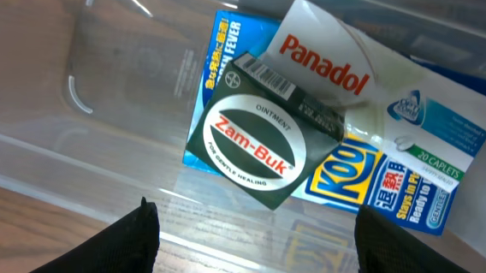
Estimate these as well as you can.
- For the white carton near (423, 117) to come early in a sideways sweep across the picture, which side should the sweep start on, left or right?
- right
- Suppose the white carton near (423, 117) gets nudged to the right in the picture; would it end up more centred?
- no
